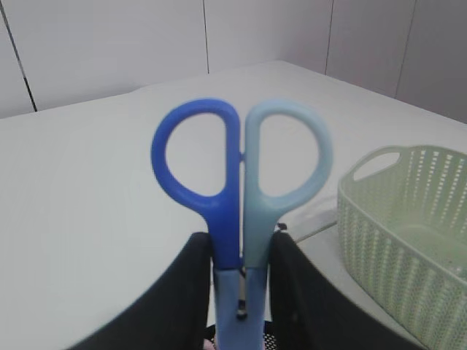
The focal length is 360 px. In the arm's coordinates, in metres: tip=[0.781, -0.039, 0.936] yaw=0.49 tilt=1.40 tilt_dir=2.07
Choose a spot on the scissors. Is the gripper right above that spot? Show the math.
Scissors: pixel (219, 211)
Where the gripper would land: (240, 257)
Offset right in the image ≈ -0.006 m
Offset up in the image ≈ -0.001 m
Image right, in the arm's axes = (cos(yaw), sin(yaw)) = (cos(0.49), sin(0.49)) = (0.882, 0.471)
Image up, in the arm's axes = (-sin(yaw), cos(yaw)) = (-0.471, 0.882)
Move = offset right × image right + offset up × image up = -0.006 × (0.882, 0.471) + (-0.001) × (-0.471, 0.882) = (-0.005, -0.004) m
Goal = tip + move = (0.781, -0.039) + (-0.005, -0.004) = (0.776, -0.043) m
Length of the move = √((-0.005)² + (-0.004)²) = 0.006 m
Lined up (within 0.02 m)? 0.006 < 0.02, so yes
